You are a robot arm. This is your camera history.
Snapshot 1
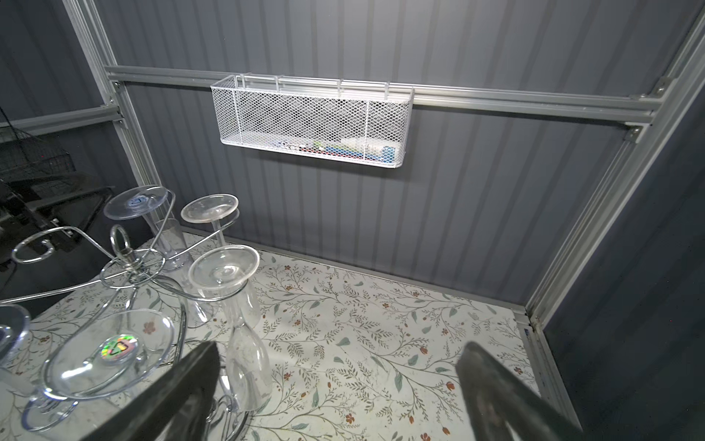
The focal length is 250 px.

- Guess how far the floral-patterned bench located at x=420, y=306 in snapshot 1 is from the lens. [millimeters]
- 626 mm
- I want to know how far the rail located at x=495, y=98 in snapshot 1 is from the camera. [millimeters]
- 447 mm
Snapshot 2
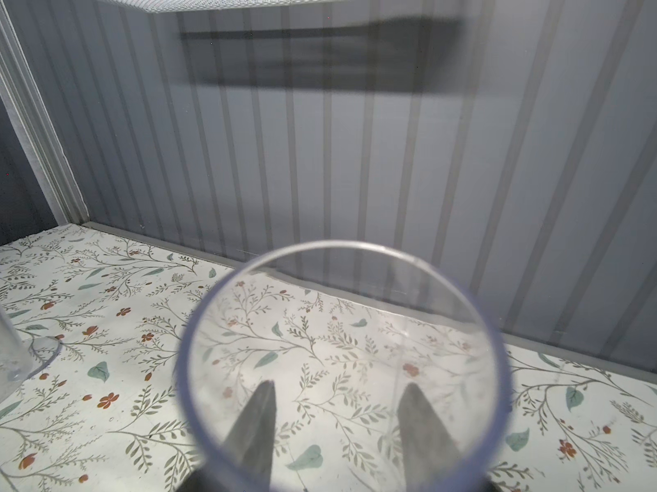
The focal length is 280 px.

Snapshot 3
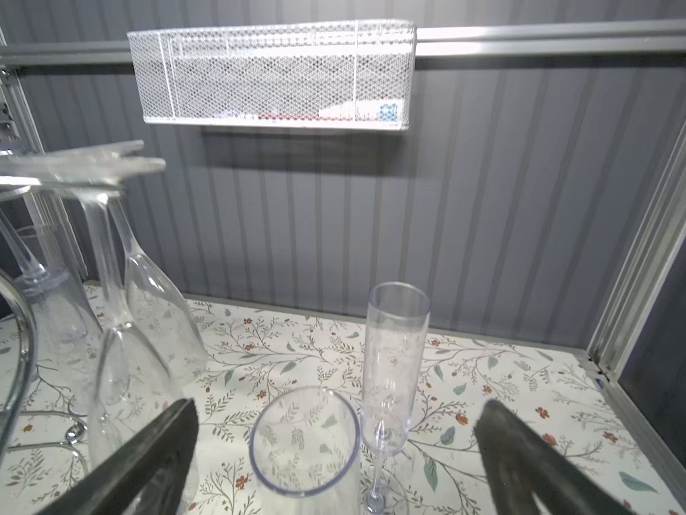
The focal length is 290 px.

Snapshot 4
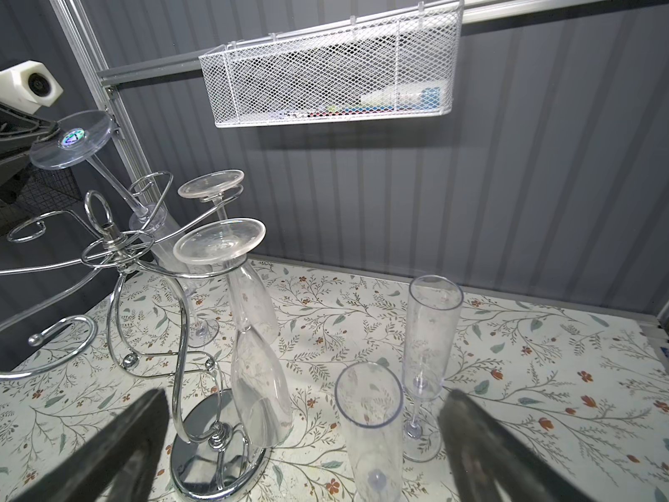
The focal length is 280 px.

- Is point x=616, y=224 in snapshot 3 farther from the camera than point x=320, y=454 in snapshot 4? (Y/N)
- Y
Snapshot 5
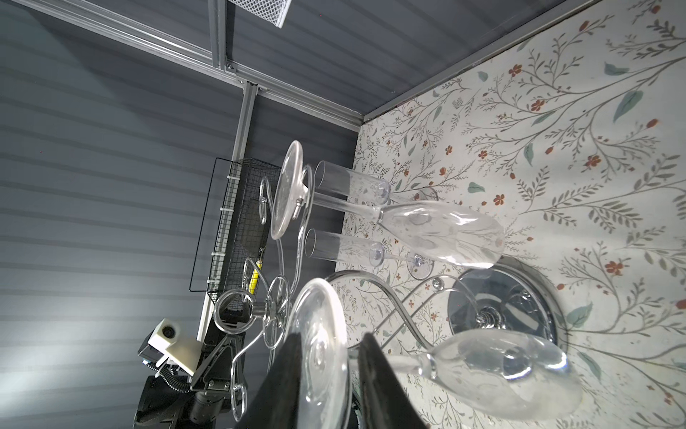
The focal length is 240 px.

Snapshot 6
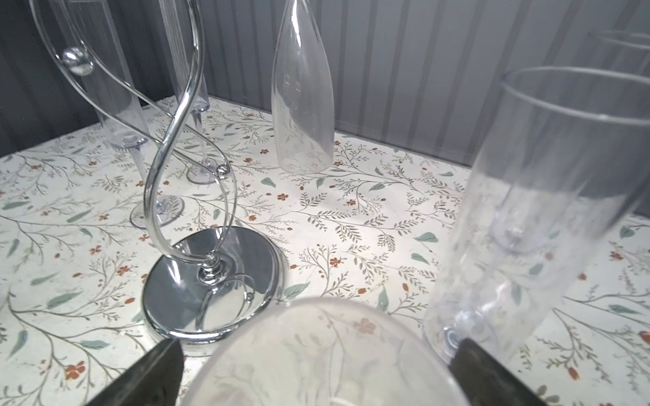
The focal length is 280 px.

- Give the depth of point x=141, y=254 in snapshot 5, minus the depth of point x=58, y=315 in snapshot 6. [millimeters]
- 367 mm
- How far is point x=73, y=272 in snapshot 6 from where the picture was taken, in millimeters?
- 321 mm
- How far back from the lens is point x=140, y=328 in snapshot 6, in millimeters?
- 277 mm
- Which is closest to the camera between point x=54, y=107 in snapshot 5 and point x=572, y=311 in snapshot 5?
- point x=572, y=311 in snapshot 5
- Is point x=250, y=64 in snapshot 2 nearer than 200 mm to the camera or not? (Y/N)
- N
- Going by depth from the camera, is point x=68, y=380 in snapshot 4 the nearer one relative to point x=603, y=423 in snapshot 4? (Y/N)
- N
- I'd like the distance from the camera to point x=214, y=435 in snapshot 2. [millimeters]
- 65 mm
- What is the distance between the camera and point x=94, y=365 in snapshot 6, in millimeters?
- 250 mm
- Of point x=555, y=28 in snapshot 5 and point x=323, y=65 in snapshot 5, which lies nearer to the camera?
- point x=555, y=28 in snapshot 5
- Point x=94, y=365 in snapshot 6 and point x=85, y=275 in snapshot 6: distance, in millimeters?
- 115 mm
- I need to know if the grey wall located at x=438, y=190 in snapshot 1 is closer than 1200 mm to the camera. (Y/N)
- Y
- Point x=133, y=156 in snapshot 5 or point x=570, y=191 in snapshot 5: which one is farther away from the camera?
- point x=133, y=156 in snapshot 5
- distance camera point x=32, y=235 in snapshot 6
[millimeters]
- 361 mm
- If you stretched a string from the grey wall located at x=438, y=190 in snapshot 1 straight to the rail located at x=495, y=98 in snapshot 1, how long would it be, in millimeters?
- 201 mm
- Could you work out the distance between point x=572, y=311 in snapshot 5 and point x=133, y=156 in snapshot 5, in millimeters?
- 905 mm
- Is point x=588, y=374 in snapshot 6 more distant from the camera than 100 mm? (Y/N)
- Y
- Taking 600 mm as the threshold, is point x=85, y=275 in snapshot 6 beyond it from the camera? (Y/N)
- N
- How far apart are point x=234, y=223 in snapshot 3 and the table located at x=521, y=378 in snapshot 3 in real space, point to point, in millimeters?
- 590 mm
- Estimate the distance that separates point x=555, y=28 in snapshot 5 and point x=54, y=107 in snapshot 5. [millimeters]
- 1000 mm
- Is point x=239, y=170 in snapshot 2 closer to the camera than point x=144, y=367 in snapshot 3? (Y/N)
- N
